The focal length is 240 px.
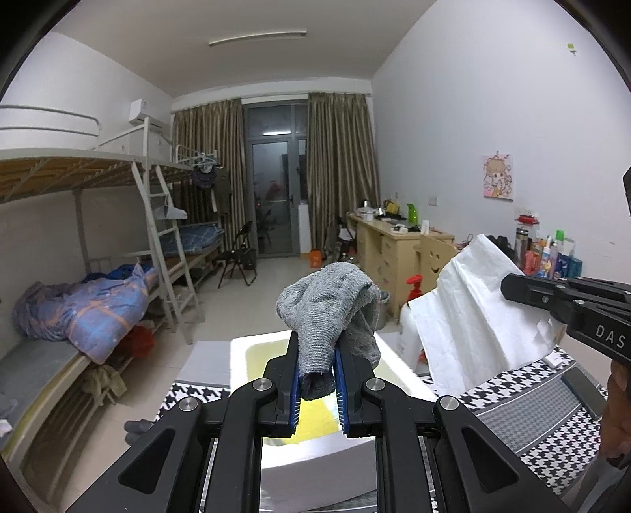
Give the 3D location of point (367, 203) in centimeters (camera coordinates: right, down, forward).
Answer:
(72.7, -104.1, 340.1)

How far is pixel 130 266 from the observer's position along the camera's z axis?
145.8cm

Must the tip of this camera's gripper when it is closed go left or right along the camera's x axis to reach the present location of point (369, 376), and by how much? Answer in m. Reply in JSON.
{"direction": "right", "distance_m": 0.019}

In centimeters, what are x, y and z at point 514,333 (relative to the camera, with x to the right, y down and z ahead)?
(13.1, 3.9, 11.9)

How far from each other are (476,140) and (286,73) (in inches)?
124.08

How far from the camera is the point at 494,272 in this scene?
143mm

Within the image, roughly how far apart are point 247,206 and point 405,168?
2433 millimetres

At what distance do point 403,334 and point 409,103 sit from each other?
2.844 meters

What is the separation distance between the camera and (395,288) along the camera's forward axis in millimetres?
1903

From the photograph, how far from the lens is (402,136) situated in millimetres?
2509

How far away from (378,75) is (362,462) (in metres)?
4.204

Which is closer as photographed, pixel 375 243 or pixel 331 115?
pixel 375 243

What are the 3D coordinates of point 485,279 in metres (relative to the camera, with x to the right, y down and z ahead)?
(0.124, 0.004, 0.149)

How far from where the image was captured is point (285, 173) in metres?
3.655

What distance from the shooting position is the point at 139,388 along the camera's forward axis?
1.163 metres

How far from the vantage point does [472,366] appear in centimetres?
14.5

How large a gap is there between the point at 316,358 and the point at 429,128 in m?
2.576

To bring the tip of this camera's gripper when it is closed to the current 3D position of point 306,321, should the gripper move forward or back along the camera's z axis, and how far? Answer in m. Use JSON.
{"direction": "back", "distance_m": 0.024}

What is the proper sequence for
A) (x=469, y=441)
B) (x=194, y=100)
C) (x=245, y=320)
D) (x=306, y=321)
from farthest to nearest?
(x=194, y=100)
(x=245, y=320)
(x=306, y=321)
(x=469, y=441)

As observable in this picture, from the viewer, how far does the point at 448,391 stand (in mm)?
158

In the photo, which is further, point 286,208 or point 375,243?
point 286,208

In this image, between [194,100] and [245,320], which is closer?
[245,320]

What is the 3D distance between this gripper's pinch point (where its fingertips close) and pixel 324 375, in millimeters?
37

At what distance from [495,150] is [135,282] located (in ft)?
8.164

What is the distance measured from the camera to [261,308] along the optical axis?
232.5 cm

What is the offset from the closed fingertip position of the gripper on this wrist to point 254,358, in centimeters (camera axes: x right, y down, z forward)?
(-7.5, 6.4, 13.9)

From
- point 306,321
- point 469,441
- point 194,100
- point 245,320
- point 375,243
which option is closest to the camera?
point 469,441
